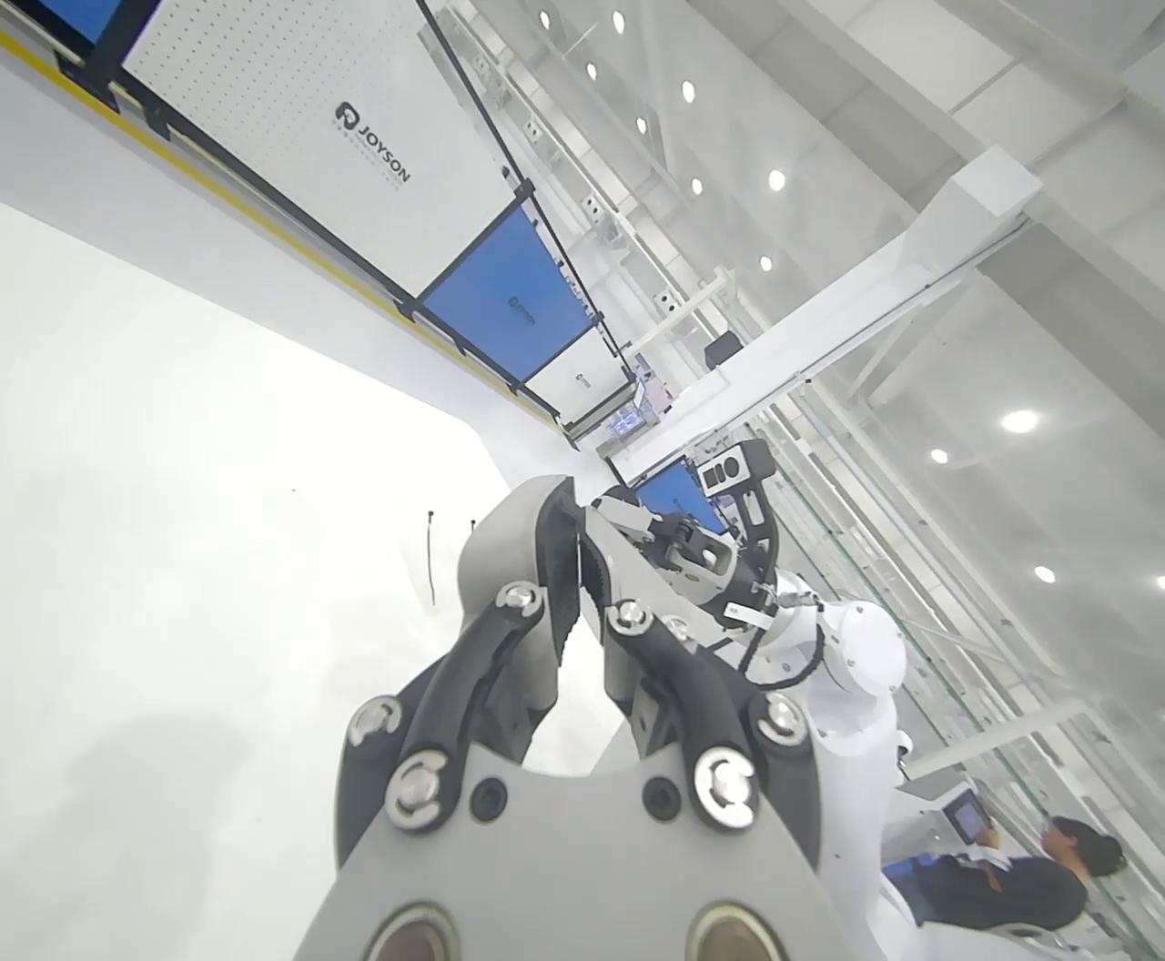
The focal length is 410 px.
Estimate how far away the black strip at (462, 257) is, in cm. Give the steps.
Real size ≈ 80.1 cm
Endpoints: (422, 302), (531, 183)
Size in pixels = √((531 − 422)² + (302 − 183)²) = 161 px
Distance from the camera = focal length × real size / size in pixels = 410 × 80.1 / 161 = 204.0 cm
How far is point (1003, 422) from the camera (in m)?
2.83
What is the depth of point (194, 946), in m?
0.16
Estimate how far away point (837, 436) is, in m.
4.51
